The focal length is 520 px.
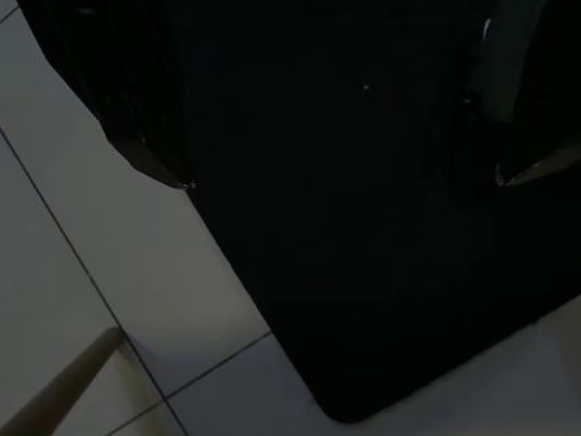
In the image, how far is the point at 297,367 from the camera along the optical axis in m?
0.664

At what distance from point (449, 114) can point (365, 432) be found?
0.407m

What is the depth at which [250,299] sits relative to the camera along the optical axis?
2.211 feet

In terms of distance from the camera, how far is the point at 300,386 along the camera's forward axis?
0.664 meters

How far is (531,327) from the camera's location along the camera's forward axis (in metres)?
0.597

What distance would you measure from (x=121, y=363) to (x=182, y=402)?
102 mm

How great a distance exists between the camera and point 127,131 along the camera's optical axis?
3.27 inches

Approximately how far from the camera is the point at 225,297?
2.236 ft

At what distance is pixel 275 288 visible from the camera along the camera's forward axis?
0.667 m

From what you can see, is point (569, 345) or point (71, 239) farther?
point (71, 239)

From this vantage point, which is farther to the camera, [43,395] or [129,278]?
[129,278]

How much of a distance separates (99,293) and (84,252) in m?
0.062

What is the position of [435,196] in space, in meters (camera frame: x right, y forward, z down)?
(0.173, 0.618, -0.025)

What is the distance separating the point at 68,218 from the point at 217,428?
35.9cm

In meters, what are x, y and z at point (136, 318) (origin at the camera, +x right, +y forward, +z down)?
(-0.211, 0.713, 0.139)

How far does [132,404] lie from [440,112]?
0.564m

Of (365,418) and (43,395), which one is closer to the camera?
(43,395)

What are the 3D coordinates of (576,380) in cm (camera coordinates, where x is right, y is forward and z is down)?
(33.5, 58.8, 19.1)

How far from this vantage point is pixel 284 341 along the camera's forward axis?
66.6 centimetres

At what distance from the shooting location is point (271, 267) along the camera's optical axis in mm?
667

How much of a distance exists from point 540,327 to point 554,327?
16 millimetres
